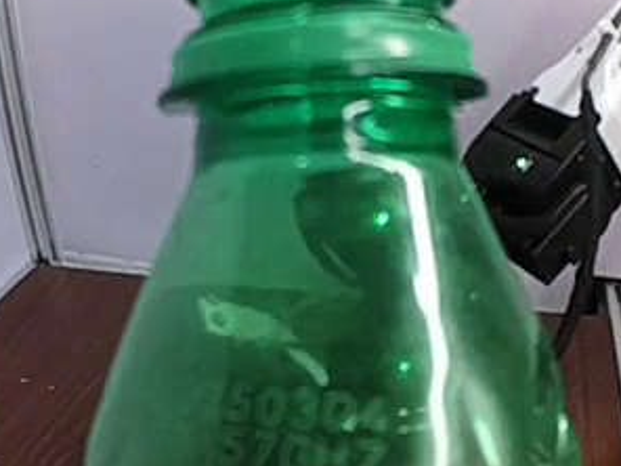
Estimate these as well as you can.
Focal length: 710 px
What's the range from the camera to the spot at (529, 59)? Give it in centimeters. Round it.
The depth is 67 cm.
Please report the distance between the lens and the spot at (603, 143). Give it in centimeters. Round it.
It's about 34 cm away.
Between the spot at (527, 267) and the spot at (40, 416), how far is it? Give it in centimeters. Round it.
approx 48 cm
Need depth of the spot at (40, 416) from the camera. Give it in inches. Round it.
About 24 in.
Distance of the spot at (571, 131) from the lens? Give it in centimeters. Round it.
The spot at (571, 131) sits about 34 cm away.
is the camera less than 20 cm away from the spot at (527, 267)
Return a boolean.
False
